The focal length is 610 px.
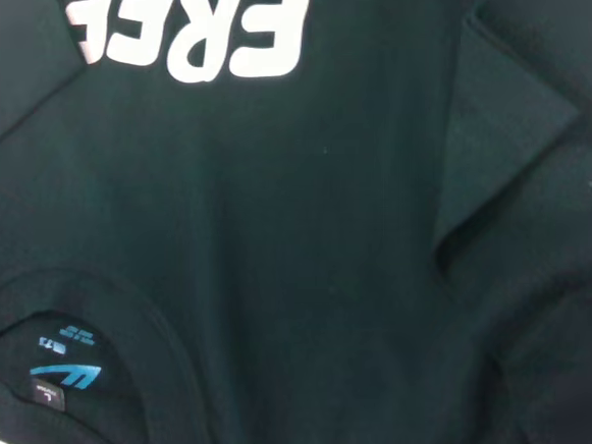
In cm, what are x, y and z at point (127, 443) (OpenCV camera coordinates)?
(-7.0, 9.2, 25.8)

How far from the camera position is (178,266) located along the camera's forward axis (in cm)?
26.7

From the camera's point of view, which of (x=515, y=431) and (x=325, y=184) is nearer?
(x=515, y=431)

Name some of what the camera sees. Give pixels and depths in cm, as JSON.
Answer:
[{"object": "shirt", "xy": [325, 238], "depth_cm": 23.9}]

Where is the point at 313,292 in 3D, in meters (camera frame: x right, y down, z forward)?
(0.007, 0.027, 0.236)

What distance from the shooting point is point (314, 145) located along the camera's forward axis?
0.25m

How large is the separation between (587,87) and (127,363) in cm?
20.8

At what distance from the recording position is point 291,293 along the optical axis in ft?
0.79

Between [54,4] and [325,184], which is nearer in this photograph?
[325,184]

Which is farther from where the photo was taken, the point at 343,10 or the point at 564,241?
the point at 343,10

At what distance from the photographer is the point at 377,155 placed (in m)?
0.24

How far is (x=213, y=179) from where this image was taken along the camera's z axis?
270 millimetres

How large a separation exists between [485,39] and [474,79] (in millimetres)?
15

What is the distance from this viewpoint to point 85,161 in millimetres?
308

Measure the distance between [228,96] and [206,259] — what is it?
0.07 meters

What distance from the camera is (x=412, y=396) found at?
0.21m

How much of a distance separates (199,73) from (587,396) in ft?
0.67

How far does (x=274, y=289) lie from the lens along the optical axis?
0.24 metres
